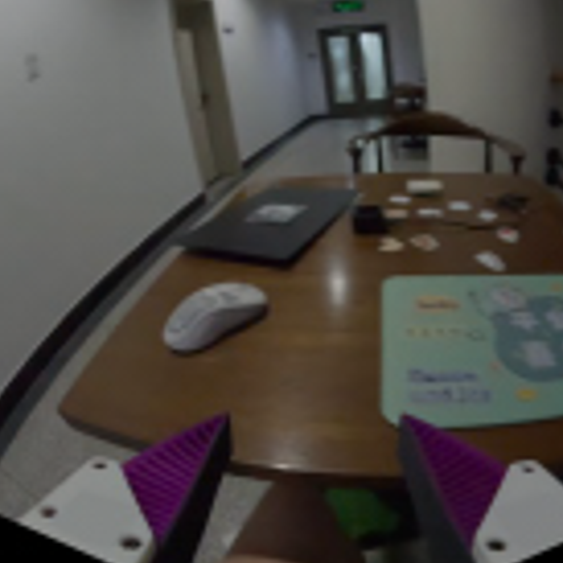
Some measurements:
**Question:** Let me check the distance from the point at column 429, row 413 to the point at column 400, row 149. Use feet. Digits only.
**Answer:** 14.8

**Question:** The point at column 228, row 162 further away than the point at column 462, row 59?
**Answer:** Yes.

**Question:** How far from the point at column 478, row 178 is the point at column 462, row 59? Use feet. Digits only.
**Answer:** 3.6

